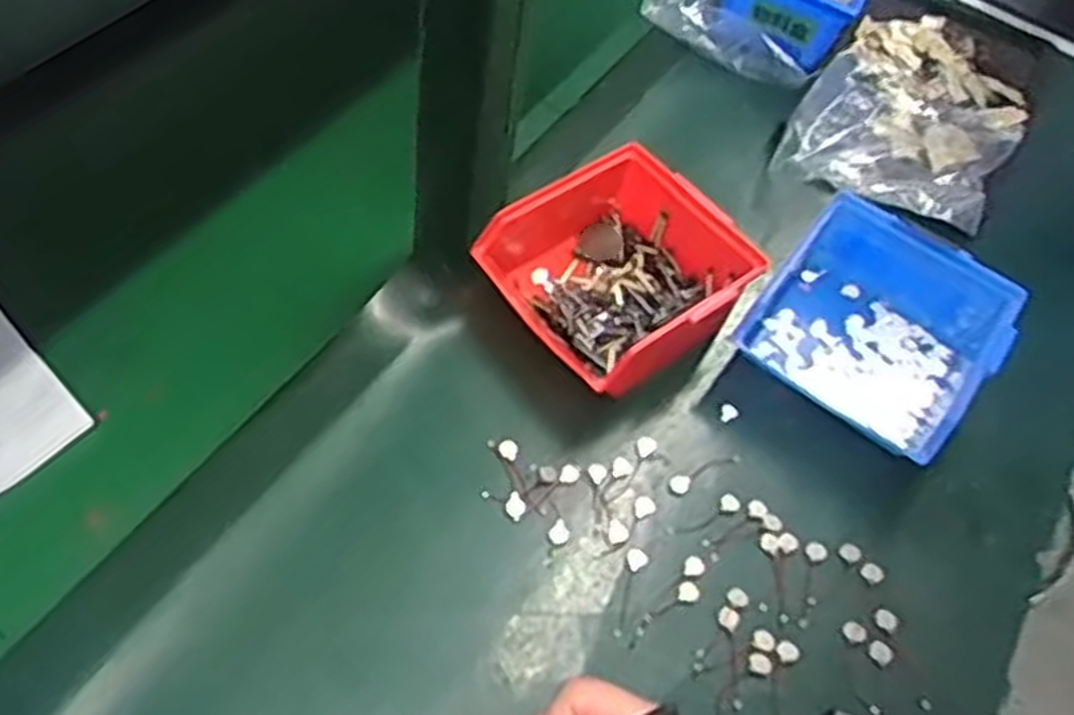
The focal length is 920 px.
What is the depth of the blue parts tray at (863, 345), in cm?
55.6
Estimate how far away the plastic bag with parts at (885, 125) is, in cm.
68.7
